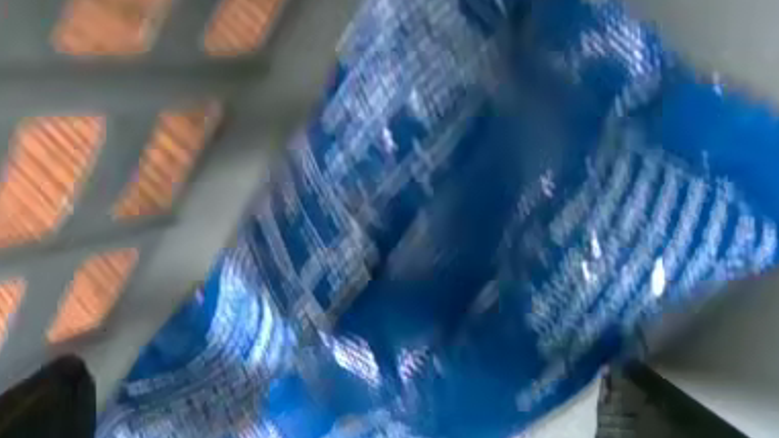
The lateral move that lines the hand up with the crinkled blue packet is 27 millimetres right.
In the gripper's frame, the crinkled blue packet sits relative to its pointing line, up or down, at 29 millimetres up.
